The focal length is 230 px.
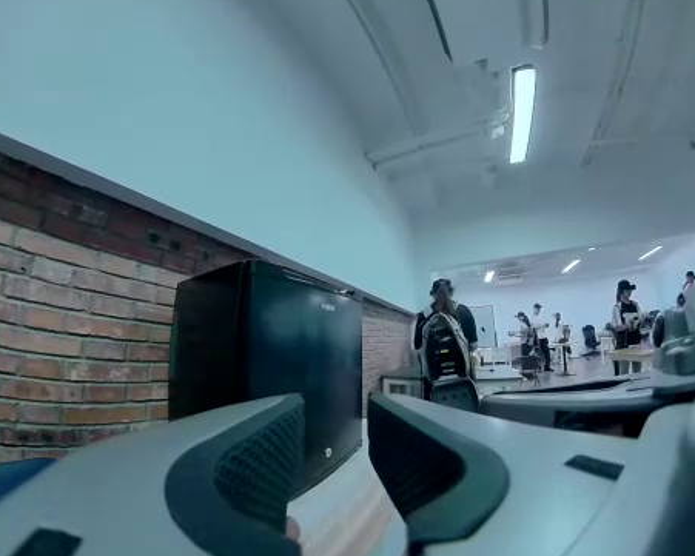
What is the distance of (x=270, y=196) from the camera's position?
35.80 inches

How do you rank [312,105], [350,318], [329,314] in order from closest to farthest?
1. [329,314]
2. [350,318]
3. [312,105]

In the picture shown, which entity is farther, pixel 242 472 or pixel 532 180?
pixel 532 180

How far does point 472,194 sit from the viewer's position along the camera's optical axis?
3.07 meters

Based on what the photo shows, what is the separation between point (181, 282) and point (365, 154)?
2.06 metres

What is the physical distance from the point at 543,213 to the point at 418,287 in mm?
2052

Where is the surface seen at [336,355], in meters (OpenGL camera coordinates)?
(-0.026, -0.192, -0.563)

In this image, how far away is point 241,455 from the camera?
2.54 inches

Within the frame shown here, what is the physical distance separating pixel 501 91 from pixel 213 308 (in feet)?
7.72

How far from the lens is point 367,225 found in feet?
6.09

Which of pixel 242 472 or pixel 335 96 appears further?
pixel 335 96

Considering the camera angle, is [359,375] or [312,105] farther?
[312,105]

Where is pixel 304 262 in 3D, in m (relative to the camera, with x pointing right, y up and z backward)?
(-0.201, 0.072, -1.069)

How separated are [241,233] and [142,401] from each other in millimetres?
622

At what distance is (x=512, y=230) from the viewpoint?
2820 mm

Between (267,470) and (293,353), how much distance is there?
0.38m

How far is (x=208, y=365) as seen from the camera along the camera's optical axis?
409mm

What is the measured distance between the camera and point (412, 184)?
2912mm

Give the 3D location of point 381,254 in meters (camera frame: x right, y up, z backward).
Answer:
(0.304, 0.206, -2.066)

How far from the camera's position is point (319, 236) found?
1218 mm

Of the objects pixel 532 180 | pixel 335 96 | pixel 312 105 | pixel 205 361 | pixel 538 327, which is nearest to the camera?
pixel 205 361

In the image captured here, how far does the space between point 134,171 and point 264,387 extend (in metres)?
0.63

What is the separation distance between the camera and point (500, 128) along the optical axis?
5.502ft
